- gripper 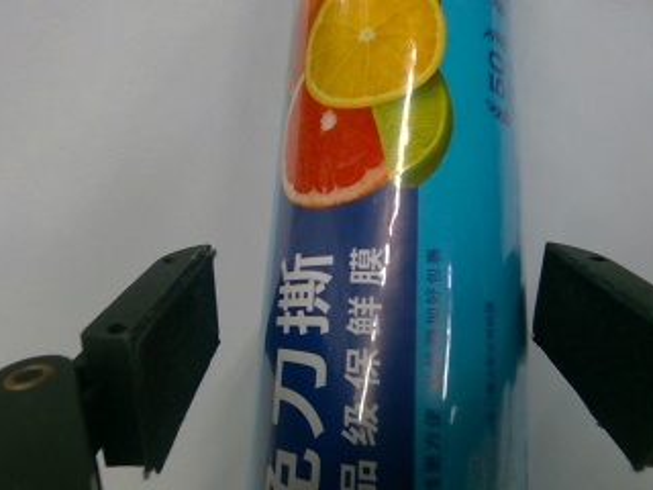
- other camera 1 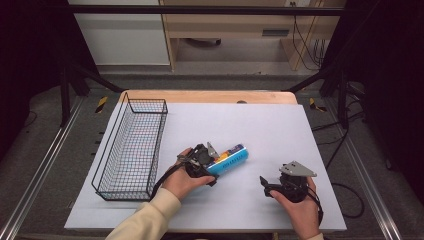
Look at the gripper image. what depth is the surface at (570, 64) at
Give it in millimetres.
roughly 146 millimetres
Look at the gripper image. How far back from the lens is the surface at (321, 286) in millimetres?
roughly 83 millimetres
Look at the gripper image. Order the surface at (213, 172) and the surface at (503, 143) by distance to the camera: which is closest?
the surface at (503, 143)
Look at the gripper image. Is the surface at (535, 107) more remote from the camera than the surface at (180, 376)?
yes
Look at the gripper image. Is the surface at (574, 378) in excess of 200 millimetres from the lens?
no
